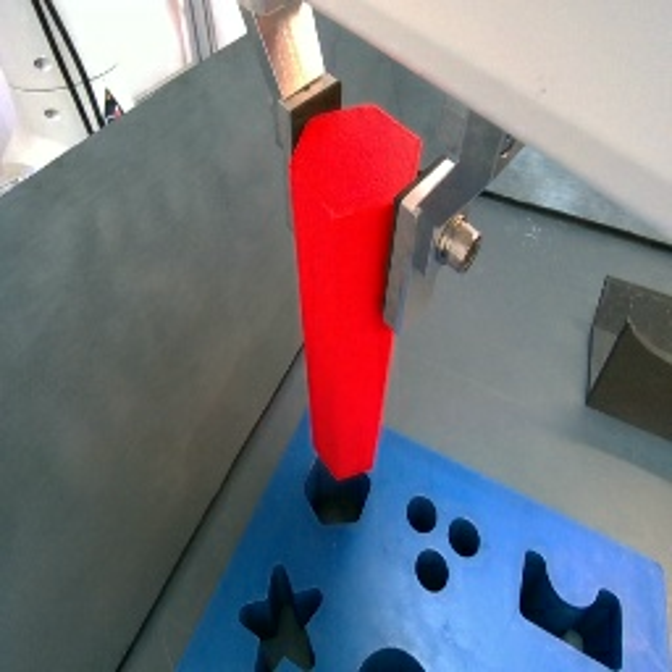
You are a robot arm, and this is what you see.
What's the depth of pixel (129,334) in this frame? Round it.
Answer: 29 cm
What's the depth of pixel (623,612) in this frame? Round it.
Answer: 22 cm
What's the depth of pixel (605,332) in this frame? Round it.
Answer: 40 cm
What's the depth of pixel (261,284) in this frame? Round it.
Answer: 38 cm
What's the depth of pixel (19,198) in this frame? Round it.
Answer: 26 cm
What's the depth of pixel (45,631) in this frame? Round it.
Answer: 23 cm
